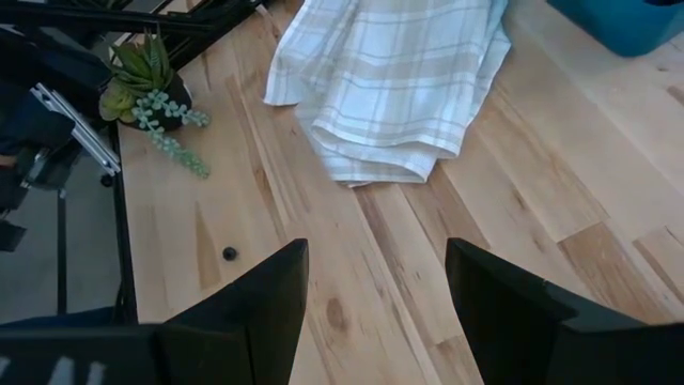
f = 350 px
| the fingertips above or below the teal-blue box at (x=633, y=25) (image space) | Below. |
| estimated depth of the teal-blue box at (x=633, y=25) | 26 centimetres. |
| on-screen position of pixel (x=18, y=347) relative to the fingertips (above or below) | Below. |
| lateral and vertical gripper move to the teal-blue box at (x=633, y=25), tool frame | 20 centimetres to the right; 8 centimetres up. |
